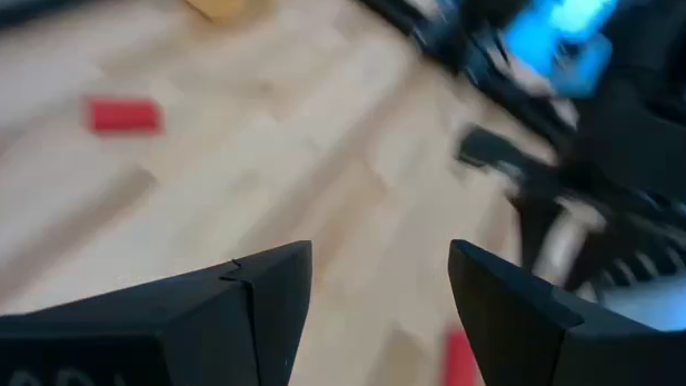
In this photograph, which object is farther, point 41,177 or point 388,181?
point 388,181

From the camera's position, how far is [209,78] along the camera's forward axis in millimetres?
431

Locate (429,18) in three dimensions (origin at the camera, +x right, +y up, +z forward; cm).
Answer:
(16.1, 32.4, 66.5)

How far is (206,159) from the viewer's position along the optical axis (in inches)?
14.83

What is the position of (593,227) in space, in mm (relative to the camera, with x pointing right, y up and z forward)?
(164, -23, 231)

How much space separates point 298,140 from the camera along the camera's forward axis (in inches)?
17.01

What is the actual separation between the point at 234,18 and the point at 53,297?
1.255ft

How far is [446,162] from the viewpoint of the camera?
50.7 centimetres

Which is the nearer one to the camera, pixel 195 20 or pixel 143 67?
pixel 143 67

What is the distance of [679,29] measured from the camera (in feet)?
0.66

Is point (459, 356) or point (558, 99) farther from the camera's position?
point (558, 99)

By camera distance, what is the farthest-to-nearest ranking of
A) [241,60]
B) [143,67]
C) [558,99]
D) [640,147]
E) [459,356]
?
[558,99] → [241,60] → [143,67] → [459,356] → [640,147]

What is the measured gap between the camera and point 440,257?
1.389 feet

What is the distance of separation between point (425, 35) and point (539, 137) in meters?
0.27

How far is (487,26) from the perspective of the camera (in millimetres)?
575

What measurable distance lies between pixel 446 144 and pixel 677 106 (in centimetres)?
33.7

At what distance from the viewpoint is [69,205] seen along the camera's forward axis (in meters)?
0.31

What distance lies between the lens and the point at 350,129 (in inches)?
18.59

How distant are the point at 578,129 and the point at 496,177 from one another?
31.8cm

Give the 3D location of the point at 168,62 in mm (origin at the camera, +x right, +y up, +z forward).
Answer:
(-203, 151, 420)

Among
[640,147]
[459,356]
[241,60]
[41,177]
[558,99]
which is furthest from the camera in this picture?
[558,99]

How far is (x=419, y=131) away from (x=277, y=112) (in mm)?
207

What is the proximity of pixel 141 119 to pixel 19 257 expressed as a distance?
0.505 ft
